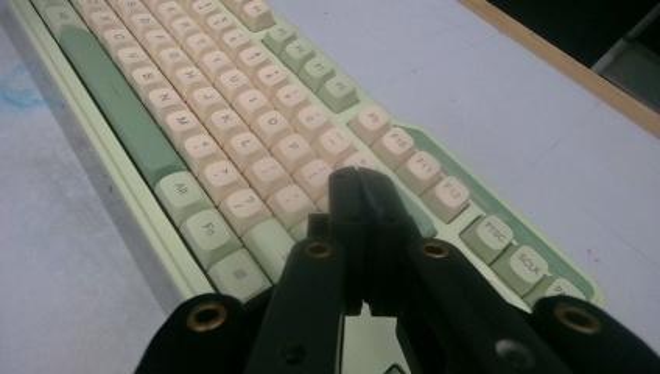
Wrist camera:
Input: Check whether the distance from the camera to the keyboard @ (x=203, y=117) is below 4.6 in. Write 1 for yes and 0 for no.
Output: 0
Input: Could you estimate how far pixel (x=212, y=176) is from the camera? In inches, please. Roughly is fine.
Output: 6 in
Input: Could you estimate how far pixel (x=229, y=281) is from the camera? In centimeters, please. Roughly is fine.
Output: 13 cm
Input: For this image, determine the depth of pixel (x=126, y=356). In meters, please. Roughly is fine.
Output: 0.13 m
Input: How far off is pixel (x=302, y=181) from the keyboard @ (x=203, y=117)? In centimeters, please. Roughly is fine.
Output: 6 cm
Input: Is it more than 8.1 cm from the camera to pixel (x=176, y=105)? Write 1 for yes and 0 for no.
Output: 1
